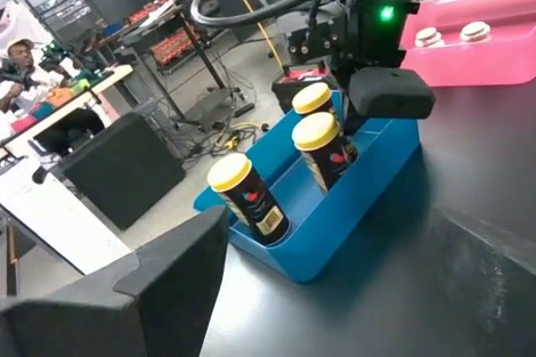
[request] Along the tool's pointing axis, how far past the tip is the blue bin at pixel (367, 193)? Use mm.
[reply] 268 mm more.
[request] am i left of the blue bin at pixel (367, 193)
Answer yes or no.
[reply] yes
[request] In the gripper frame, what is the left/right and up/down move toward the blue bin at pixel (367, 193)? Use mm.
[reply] You'd move 66 mm right and 121 mm down.
